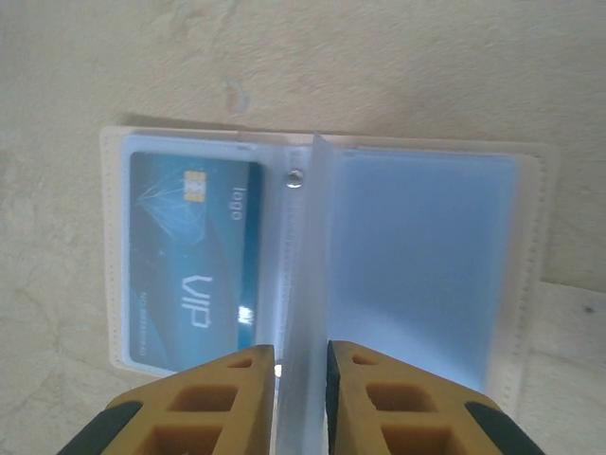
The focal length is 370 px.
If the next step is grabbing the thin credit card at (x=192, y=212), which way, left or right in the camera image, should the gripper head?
Left
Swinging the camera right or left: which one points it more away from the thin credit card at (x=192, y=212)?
Right
